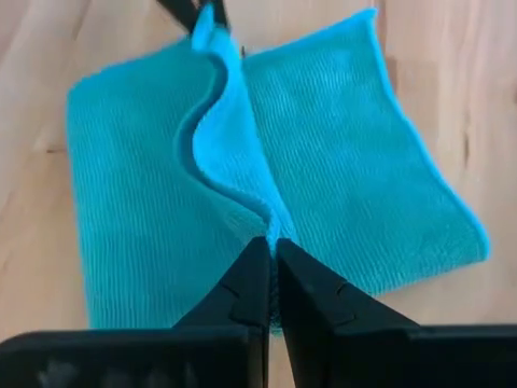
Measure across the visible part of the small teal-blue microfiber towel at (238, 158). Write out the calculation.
Physical span: about 17.2 cm
Edges: (73, 184), (415, 131)
Span in the image = sqrt((415 - 73)^2 + (184 - 131)^2) = 346 px
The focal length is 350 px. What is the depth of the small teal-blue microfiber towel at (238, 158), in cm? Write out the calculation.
Distance from the camera = focal length * physical span / span in the image = 350 * 17.2 / 346 = 17.4 cm
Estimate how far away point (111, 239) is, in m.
0.166
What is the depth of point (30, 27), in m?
0.236
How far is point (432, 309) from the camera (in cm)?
14.7
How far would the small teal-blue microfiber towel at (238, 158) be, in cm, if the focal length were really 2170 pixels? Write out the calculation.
Distance from the camera = focal length * physical span / span in the image = 2170 * 17.2 / 346 = 107.9 cm
